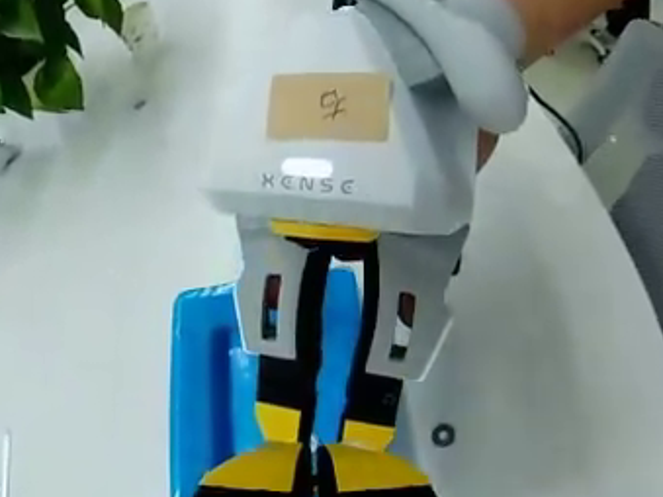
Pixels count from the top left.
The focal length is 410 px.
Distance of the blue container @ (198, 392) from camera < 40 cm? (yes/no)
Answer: Yes.
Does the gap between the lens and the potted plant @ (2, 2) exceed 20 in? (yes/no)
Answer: No.
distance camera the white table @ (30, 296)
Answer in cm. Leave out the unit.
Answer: 34.0
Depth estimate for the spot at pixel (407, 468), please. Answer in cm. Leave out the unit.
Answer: 9.0
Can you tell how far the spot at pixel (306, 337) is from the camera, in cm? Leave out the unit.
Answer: 16.5
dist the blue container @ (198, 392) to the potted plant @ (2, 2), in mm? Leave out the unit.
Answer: 413
